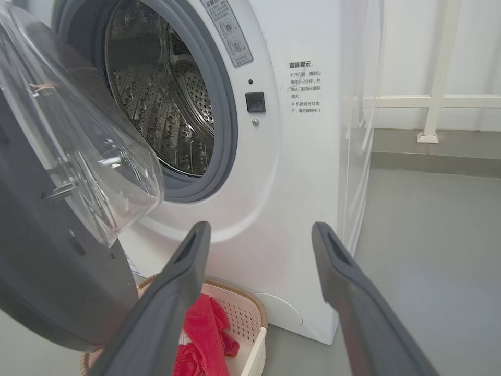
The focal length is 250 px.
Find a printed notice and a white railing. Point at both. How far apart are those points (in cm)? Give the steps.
Printed notice: pixel (305, 86), depth ≈ 23.1 cm
White railing: pixel (437, 101), depth ≈ 83.6 cm
Gap across the image ≈ 60.8 cm
Depth gap = 83.6 − 23.1 = 60.5 cm
Straight-line distance = √(gap across the image² + depth gap²) = √(60.8² + 60.5²) = 85.8 cm
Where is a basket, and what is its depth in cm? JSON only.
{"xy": [242, 306], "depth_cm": 43.1}
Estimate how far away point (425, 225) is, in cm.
69.9
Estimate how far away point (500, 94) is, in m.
0.785
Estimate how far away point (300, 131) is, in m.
0.256
